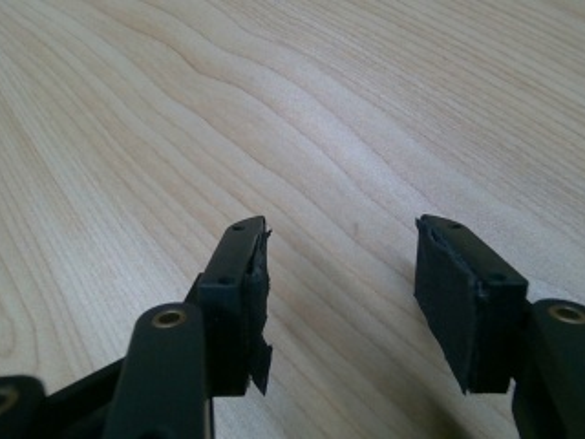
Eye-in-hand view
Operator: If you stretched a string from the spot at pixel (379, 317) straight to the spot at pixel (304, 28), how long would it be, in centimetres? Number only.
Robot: 11.9
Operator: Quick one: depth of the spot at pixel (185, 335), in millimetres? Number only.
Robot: 62
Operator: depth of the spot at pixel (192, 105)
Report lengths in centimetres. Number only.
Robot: 15.8
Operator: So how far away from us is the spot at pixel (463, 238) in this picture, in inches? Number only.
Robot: 3.2
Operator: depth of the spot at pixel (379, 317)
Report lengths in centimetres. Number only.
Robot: 11.4
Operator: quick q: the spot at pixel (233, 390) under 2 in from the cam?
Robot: nope
